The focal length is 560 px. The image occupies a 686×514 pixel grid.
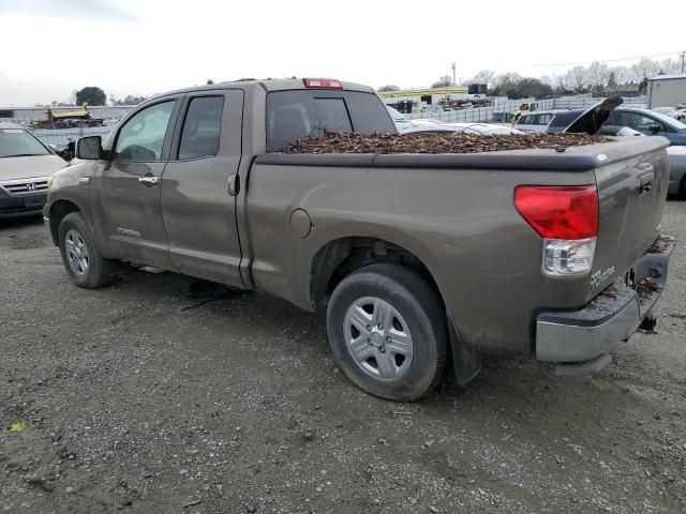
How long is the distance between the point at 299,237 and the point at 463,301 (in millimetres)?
1181

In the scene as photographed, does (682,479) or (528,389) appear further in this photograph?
(528,389)

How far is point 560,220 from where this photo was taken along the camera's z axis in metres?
2.47

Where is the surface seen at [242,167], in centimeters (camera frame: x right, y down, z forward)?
(-69, -62, 384)

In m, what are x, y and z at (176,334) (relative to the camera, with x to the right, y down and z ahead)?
(-1.36, 0.63, 4.54)

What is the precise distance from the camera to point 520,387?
3555 mm

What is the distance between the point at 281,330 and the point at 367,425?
1582 mm

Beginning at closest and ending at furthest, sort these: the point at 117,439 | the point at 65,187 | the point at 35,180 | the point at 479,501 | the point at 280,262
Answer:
the point at 479,501 → the point at 117,439 → the point at 280,262 → the point at 65,187 → the point at 35,180

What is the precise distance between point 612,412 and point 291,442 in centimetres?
185

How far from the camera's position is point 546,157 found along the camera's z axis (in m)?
2.51

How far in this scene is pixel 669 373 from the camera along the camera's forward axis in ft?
11.9

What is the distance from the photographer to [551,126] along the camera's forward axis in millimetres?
13016

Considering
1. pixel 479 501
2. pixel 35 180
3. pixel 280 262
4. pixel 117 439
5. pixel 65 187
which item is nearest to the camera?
pixel 479 501

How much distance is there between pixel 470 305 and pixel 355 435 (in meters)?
0.97

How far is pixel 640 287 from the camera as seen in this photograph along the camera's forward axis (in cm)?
332

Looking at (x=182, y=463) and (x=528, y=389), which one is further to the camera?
(x=528, y=389)

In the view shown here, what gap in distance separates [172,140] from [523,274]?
306 cm

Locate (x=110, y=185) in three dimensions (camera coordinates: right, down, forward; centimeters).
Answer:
(-208, -64, 498)

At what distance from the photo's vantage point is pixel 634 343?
13.4 ft

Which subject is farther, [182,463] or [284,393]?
[284,393]

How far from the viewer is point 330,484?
2695mm

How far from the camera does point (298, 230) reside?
11.5 ft

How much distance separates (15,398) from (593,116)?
4.78 metres
